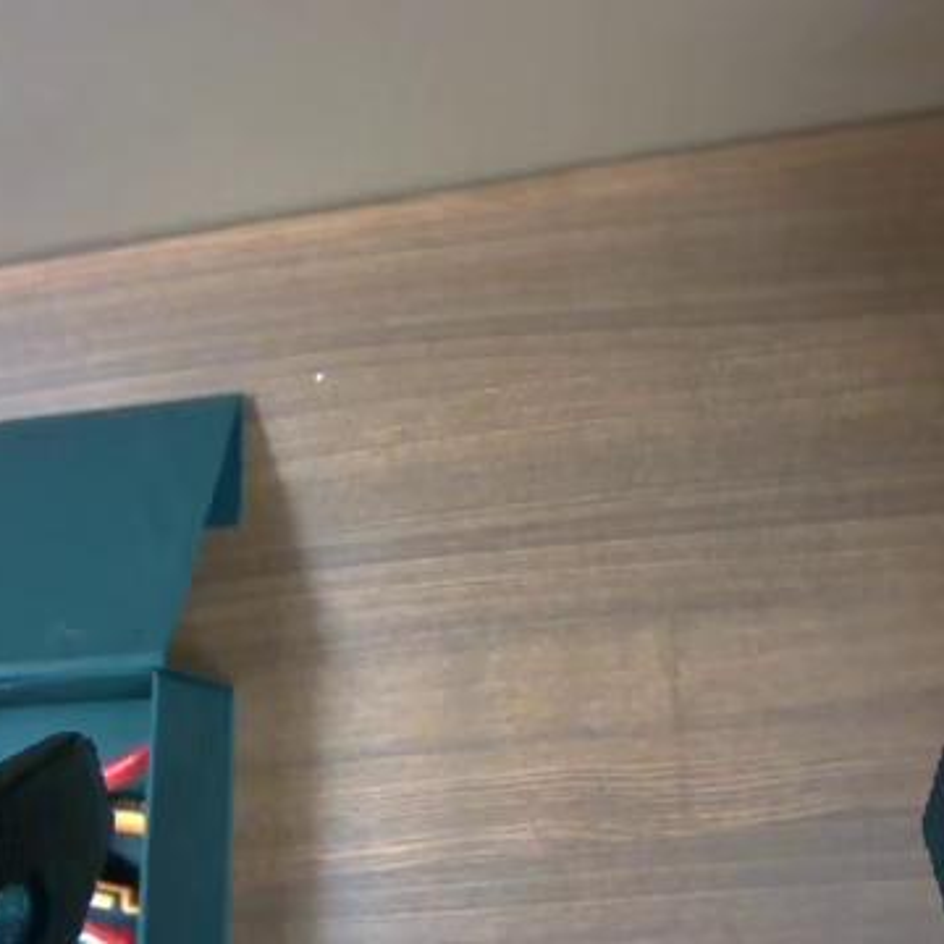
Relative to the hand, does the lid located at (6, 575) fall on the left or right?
left

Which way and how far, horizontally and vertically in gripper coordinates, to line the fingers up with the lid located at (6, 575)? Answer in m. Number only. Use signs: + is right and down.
-0.251, 0.146

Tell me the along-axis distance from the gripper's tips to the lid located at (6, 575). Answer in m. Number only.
0.279

